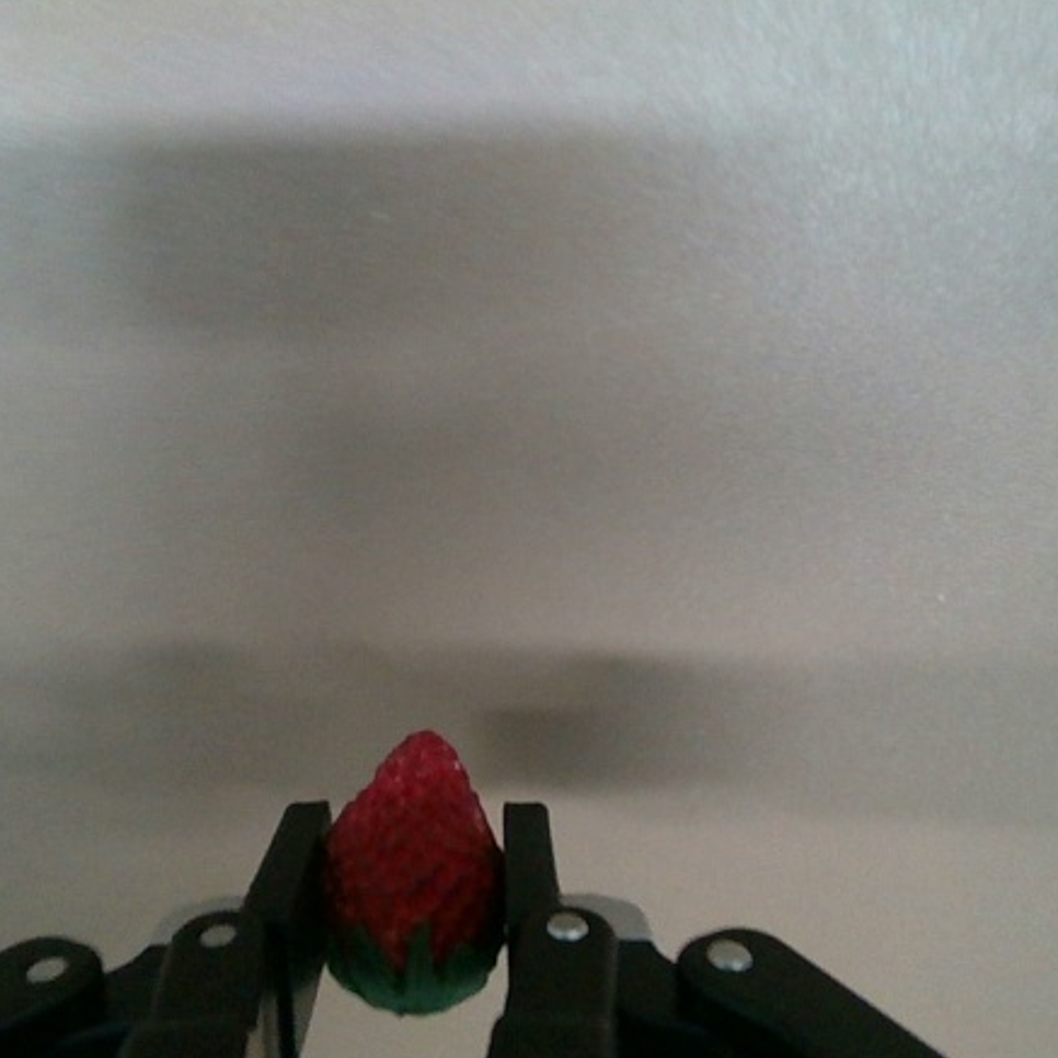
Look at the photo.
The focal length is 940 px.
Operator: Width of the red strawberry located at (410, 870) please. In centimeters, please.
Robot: 2.7 cm
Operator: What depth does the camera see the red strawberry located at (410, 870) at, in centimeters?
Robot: 13.6 cm
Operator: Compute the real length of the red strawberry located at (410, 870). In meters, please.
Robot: 0.041 m
